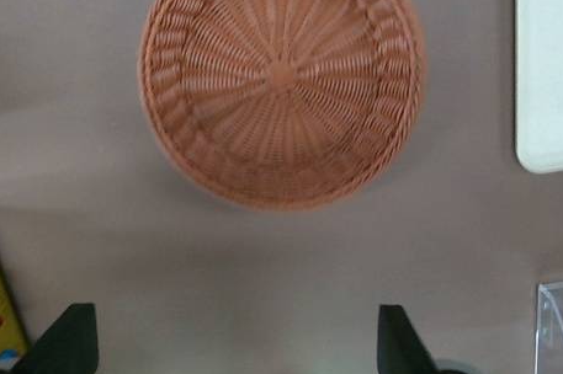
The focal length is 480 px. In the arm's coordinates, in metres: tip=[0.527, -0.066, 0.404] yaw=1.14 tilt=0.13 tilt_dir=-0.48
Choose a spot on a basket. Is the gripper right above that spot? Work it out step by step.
Basket: at (281, 67)
Spot straight below the gripper: (266, 101)
Offset right in the image ≈ 0.017 m
Offset up in the image ≈ 0.039 m
Image right, in the arm's axes = (cos(yaw), sin(yaw)) = (cos(1.14), sin(1.14)) = (0.418, 0.909)
Image up, in the arm's axes = (-sin(yaw), cos(yaw)) = (-0.909, 0.418)
Move = offset right * image right + offset up * image up = 0.017 * (0.418, 0.909) + 0.039 * (-0.909, 0.418) = (-0.028, 0.032) m
Target = tip + move = (0.527, -0.066) + (-0.028, 0.032) = (0.499, -0.034) m
Distance to move = sqrt((-0.028)^2 + 0.032^2) = 0.043 m
Lined up (within 0.02 m)? 0.043 >= 0.02, so no
